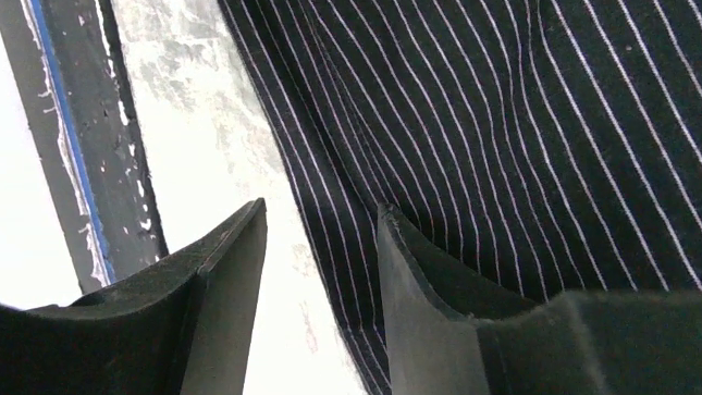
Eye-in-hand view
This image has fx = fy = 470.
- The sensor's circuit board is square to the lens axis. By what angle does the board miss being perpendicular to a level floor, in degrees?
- approx. 47 degrees
